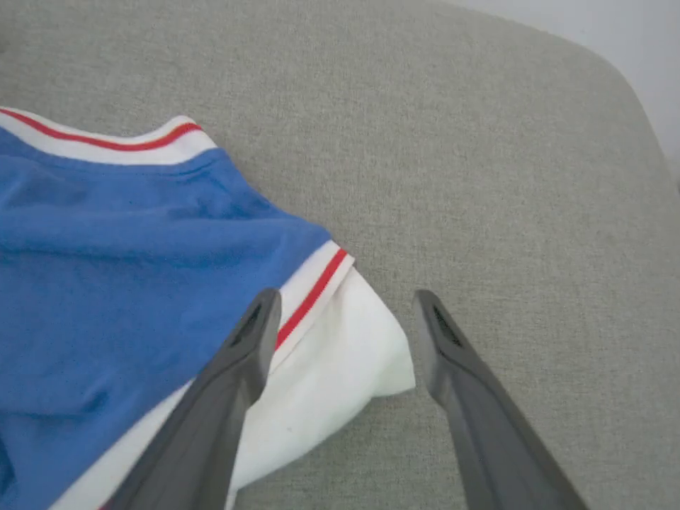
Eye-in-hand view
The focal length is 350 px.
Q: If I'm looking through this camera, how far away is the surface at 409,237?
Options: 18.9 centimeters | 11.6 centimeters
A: 18.9 centimeters
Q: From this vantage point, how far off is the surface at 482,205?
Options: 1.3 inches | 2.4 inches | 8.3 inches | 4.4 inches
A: 8.3 inches
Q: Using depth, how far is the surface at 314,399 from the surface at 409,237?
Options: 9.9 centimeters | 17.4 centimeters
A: 9.9 centimeters
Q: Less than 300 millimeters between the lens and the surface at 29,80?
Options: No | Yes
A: Yes
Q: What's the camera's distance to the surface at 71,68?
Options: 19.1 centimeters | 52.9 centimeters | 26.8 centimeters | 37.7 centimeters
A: 19.1 centimeters
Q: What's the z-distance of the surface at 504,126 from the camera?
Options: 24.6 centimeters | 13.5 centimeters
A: 24.6 centimeters
